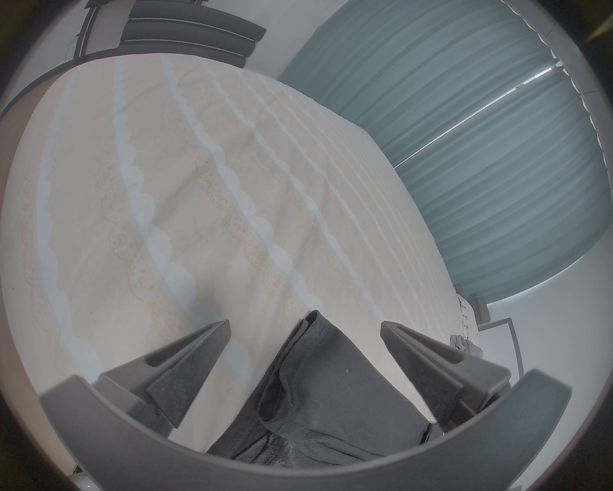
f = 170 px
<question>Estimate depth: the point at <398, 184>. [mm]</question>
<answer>801 millimetres.</answer>
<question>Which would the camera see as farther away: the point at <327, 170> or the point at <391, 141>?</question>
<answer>The point at <391, 141>.</answer>
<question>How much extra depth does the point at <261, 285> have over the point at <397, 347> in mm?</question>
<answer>52 millimetres.</answer>
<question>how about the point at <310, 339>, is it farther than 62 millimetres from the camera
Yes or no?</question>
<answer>Yes.</answer>
